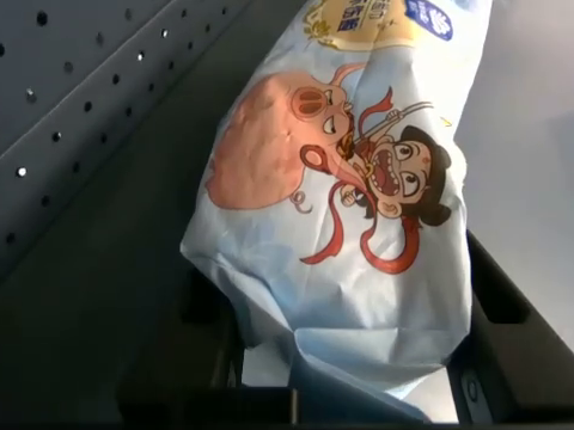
In terms of distance to the camera, which is greater: the point at 130,338 or the pack located at 343,179?

point at 130,338

In terms of distance to the camera, which is greater: the point at 538,411 or the point at 152,235?

point at 152,235

In terms of distance to the camera, which is greater: the point at 122,31 or the point at 530,355?

point at 122,31

In terms of distance to the camera, which is greater: the point at 52,71 or the point at 318,362?

point at 52,71

Length of the straight line joining the point at 538,411 and the pack located at 343,179 (mm)?

57

how far away is the point at 130,338 from the point at 52,71
[mm]

139

